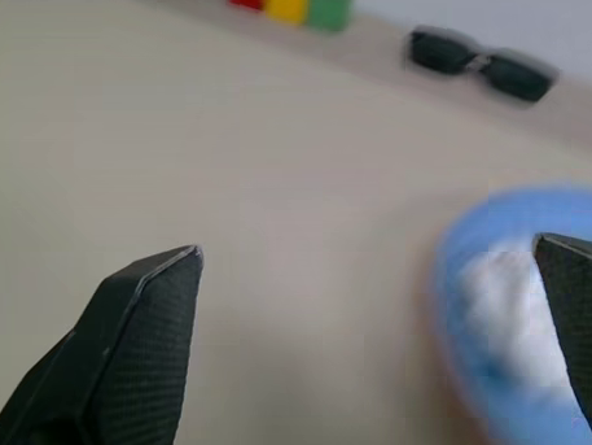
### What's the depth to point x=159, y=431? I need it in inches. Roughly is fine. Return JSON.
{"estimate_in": 3}

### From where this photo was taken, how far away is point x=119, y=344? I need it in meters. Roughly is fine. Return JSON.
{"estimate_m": 0.06}

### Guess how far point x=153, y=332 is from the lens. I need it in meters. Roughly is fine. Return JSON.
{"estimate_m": 0.08}

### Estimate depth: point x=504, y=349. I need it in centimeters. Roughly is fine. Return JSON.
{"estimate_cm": 20}

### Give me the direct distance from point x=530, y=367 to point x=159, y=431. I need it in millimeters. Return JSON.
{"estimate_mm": 158}

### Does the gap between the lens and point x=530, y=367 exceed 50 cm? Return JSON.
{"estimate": false}

